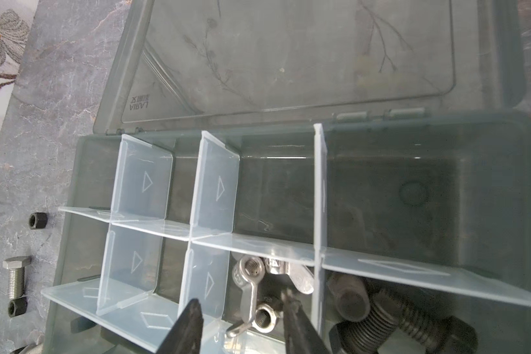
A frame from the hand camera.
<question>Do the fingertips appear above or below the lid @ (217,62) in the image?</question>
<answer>below</answer>
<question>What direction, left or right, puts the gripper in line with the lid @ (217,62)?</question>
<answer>left</answer>
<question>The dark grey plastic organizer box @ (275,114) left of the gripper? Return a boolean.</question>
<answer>false</answer>
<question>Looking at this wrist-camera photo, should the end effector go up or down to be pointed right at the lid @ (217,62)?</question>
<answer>up</answer>
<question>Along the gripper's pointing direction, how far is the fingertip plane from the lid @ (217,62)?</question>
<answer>about 6.8in</answer>
